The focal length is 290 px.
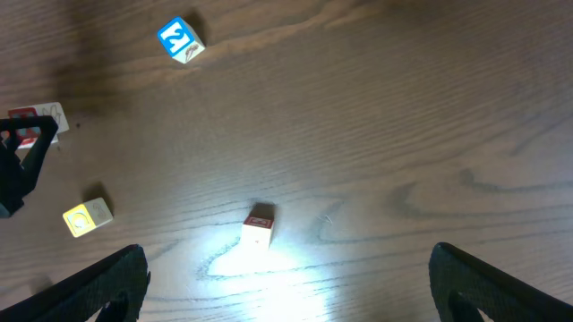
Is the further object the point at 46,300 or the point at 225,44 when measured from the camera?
the point at 225,44

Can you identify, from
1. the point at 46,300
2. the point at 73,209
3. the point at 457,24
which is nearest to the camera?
the point at 46,300

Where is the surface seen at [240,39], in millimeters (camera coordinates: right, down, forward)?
(-46, -127, 307)

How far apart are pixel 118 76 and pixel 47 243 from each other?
226 mm

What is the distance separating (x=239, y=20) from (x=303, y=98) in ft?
0.35

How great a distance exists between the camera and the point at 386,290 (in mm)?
323

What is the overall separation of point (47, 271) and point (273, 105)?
349 mm

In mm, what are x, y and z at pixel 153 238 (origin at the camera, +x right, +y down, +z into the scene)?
(-154, 93, 342)

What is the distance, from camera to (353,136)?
30.8 cm

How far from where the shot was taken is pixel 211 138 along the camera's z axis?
0.32 metres

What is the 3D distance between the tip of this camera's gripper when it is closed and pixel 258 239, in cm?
21.1

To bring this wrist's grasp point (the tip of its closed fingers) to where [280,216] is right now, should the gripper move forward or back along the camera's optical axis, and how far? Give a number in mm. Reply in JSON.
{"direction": "forward", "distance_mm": 230}

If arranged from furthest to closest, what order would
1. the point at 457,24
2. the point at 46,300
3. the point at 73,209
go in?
the point at 73,209, the point at 457,24, the point at 46,300

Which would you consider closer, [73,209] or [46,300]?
[46,300]

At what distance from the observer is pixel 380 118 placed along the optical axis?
0.30 metres

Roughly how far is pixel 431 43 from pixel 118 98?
34.1 cm

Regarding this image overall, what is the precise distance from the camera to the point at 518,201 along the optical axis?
0.984 ft

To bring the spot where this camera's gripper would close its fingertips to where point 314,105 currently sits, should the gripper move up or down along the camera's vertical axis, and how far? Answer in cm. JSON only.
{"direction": "up", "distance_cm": 9.3}

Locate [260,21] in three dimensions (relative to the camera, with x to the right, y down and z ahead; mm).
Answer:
(-25, -145, 303)

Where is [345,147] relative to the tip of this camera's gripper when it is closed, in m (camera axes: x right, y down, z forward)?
(0.066, -0.048, 0.215)

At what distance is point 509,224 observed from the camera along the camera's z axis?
0.995 ft

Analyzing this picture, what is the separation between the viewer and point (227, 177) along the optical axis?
0.33 m

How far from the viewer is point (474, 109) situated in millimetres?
294

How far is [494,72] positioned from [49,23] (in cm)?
48.1

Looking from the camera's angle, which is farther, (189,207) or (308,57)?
(189,207)

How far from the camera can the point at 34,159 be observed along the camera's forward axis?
252 millimetres

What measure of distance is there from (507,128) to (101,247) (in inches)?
18.60
